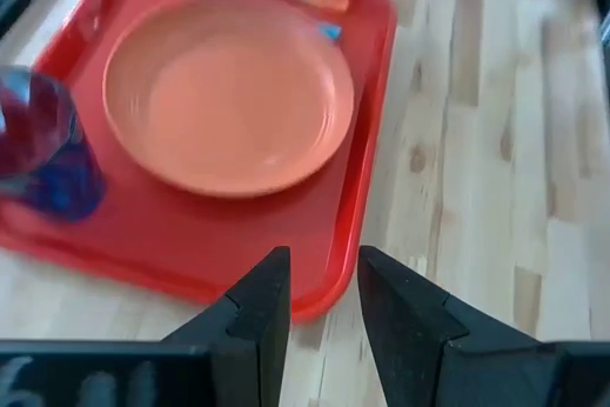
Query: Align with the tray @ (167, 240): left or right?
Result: left
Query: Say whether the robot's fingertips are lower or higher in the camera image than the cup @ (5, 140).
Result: lower
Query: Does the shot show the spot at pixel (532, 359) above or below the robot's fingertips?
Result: below
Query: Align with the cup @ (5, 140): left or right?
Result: left
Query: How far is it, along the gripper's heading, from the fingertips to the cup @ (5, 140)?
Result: 197 millimeters
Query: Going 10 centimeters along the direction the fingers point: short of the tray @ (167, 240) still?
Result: yes
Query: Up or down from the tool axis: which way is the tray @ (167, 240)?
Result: down
